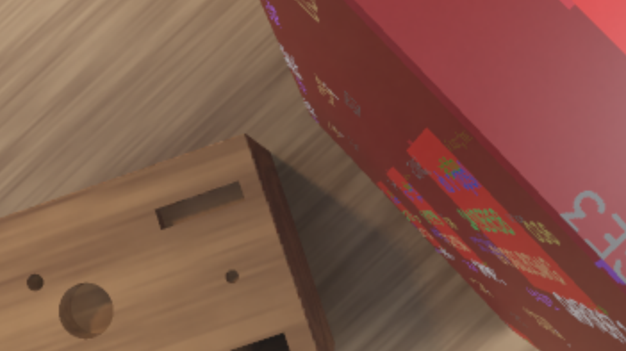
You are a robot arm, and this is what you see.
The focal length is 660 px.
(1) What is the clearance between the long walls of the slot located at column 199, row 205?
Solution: 0.3 in
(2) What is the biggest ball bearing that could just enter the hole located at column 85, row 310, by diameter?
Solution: 0.8 in
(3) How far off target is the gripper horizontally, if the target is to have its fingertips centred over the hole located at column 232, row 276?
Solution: 1.8 in
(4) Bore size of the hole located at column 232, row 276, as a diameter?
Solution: 0.2 in
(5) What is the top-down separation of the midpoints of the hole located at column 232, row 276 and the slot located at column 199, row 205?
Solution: 1.1 in
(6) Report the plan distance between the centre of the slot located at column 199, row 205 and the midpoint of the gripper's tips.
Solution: 2.8 in
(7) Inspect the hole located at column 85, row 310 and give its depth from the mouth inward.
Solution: 0.4 in
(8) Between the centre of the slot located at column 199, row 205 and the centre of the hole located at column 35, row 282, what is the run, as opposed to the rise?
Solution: 2.7 in
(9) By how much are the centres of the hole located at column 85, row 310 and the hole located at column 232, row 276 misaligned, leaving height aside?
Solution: 2.2 in
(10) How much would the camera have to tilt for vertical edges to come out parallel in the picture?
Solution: 85°
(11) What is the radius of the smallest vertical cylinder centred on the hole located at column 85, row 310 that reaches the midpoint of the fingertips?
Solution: 3.6 in
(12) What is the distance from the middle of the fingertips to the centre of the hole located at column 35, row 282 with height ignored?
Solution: 4.5 in
